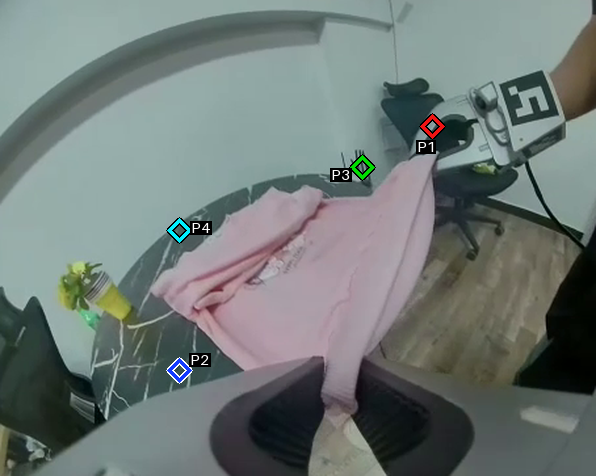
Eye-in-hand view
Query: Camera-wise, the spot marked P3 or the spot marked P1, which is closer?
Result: That's the spot marked P1.
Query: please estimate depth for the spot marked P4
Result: I'd estimate 68.6cm.
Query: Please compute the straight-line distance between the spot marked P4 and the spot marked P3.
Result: That's roughly 110.7cm.
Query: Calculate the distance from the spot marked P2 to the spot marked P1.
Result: 47.7cm or so.
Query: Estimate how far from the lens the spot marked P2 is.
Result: Its depth is about 22.5cm.
